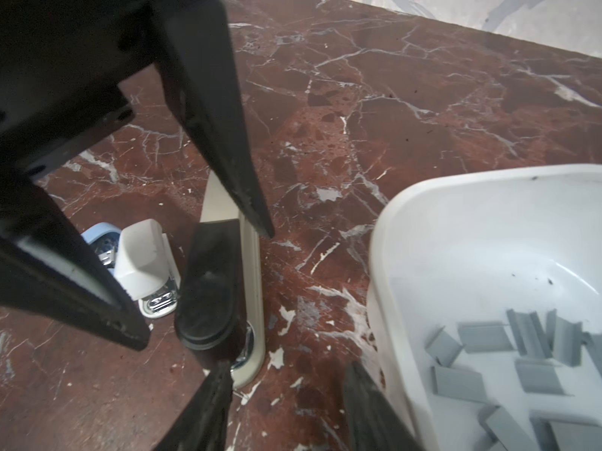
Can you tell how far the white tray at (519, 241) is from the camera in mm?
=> ~176 mm
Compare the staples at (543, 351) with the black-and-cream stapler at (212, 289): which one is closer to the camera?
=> the black-and-cream stapler
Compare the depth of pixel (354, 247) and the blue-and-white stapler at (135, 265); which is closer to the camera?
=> the blue-and-white stapler at (135, 265)
